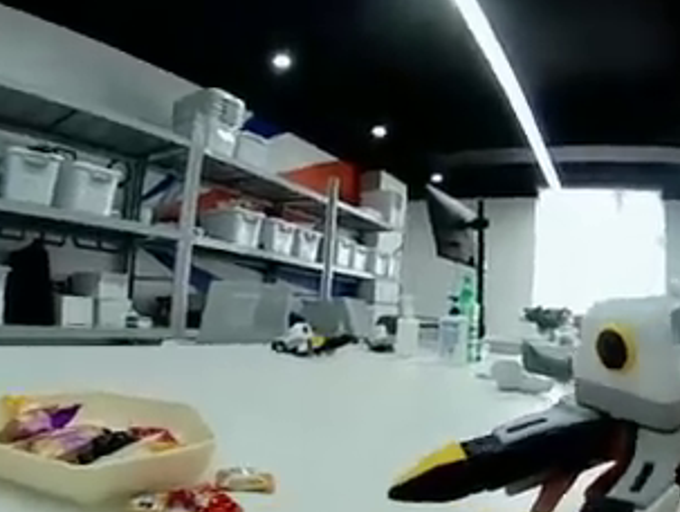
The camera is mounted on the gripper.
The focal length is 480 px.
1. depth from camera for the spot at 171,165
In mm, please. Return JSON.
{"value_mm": 2999}
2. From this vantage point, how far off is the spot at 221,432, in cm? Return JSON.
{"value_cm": 43.4}
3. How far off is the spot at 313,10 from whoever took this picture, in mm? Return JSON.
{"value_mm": 3002}
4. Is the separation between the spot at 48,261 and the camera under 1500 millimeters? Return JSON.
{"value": false}
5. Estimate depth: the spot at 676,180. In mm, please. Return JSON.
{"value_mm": 4648}
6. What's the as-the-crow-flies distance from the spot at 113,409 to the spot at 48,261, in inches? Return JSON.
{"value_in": 86.4}
